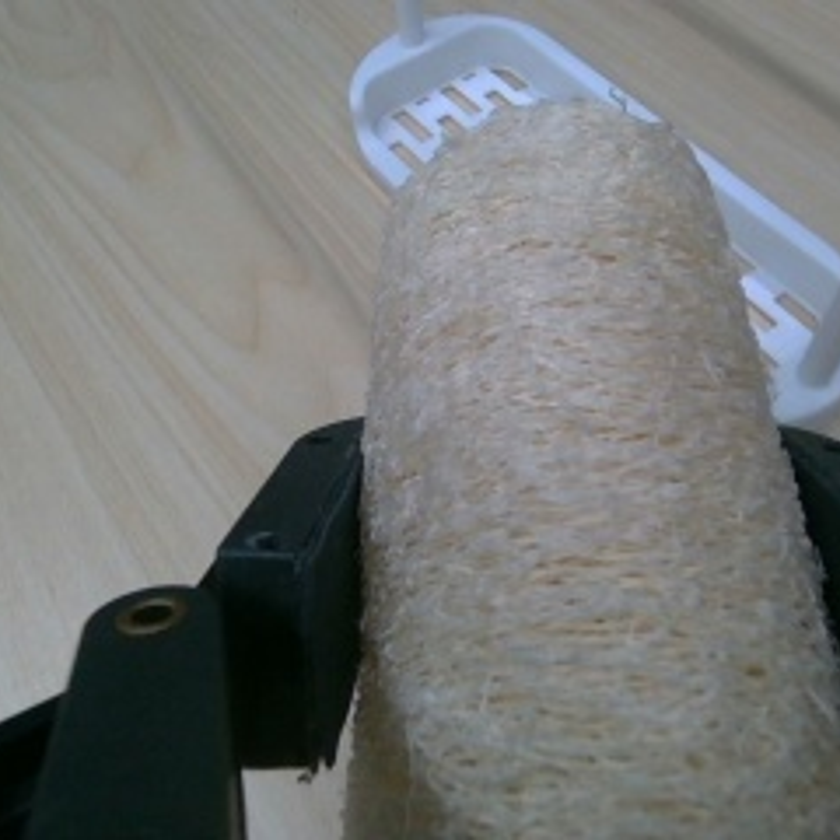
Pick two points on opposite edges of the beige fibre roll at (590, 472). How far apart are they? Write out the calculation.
Actual span ≈ 4.5 cm
Opposite edges: (369, 472), (789, 472)
Span in pixels = 789 − 369 = 420 px
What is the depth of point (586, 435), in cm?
7.1
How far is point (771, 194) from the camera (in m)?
0.214
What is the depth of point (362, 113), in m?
0.222
